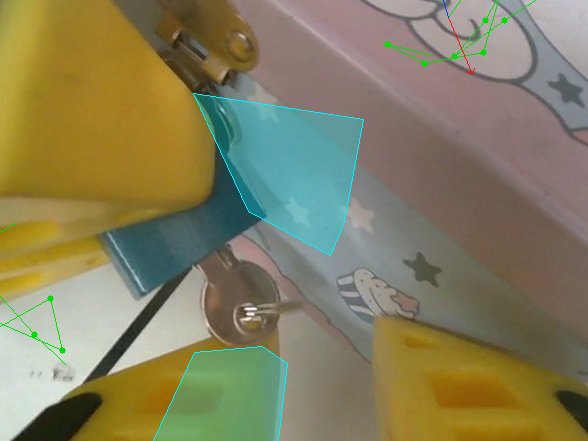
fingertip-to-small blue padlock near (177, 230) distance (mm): 38
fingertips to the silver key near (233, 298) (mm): 21
